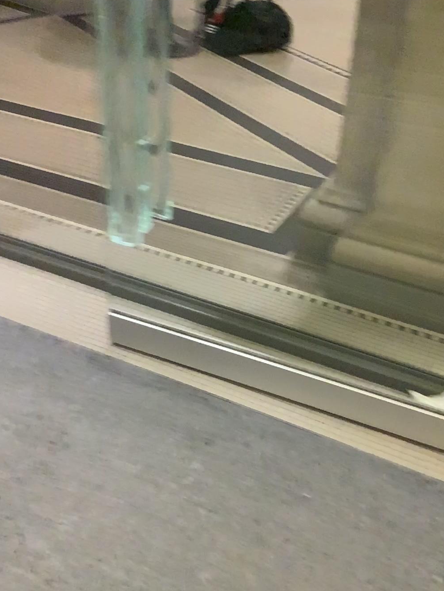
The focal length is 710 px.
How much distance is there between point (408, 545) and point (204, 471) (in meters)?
0.49

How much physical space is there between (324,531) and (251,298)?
0.91 metres

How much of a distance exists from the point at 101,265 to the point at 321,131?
1641 millimetres

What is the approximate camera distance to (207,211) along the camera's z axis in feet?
9.51

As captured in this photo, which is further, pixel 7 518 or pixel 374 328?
pixel 374 328

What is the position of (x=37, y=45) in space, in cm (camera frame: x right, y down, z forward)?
(-120, -164, 463)

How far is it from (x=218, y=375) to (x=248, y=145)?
1735mm

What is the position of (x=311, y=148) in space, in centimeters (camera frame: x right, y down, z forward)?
(44, -72, 342)

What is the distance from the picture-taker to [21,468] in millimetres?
1704

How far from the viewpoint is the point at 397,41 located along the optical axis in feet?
6.31

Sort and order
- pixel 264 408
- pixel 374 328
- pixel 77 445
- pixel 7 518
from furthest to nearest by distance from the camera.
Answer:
pixel 374 328
pixel 264 408
pixel 77 445
pixel 7 518

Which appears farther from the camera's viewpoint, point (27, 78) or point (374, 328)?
point (27, 78)

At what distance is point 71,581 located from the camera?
147cm

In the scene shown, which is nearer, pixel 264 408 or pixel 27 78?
pixel 264 408

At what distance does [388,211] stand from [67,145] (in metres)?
1.75

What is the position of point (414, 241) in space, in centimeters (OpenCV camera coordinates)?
(60, -17, 218)

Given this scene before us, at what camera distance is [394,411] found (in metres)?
1.80

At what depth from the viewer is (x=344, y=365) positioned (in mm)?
2007

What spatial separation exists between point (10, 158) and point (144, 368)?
161 centimetres

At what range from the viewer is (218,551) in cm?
154

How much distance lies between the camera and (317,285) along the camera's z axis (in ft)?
7.84

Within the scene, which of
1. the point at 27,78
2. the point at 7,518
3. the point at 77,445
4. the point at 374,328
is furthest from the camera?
the point at 27,78

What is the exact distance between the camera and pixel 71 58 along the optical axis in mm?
4424
